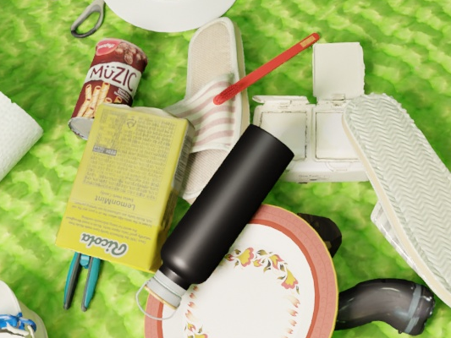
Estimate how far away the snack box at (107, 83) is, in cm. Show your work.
Opposite edges: (121, 39), (85, 139)
True span ~ 13.6 cm
Apparent span = sqrt((121 - 85)**2 + (139 - 39)**2) = 106 px
Focal length ~ 780 px
Depth = focal length * true span / apparent span = 780 * 13.6 / 106 = 100.1 cm
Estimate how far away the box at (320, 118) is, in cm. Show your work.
Opposite edges: (318, 43), (317, 182)
True span ~ 16.6 cm
Apparent span = sqrt((318 - 317)**2 + (182 - 43)**2) = 139 px
Depth = focal length * true span / apparent span = 780 * 16.6 / 139 = 93.2 cm
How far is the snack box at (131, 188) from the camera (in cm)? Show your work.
Opposite edges: (152, 108), (106, 260)
True span ~ 18.3 cm
Apparent span = sqrt((152 - 106)**2 + (260 - 108)**2) = 159 px
Depth = focal length * true span / apparent span = 780 * 18.3 / 159 = 89.8 cm
